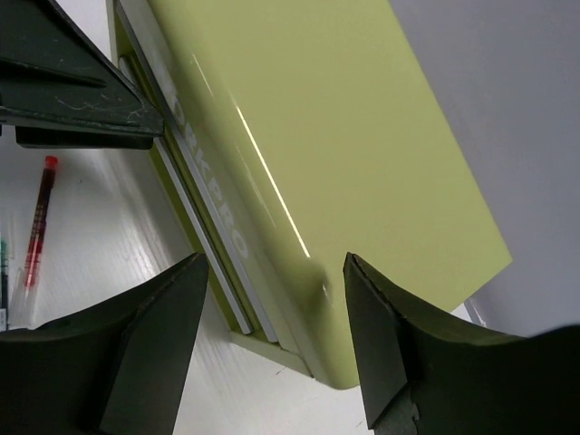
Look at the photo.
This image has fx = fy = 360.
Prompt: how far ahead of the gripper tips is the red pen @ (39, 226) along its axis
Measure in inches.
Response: 4.1 inches

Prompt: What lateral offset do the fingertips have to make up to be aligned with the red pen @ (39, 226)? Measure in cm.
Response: left: 20.8 centimeters

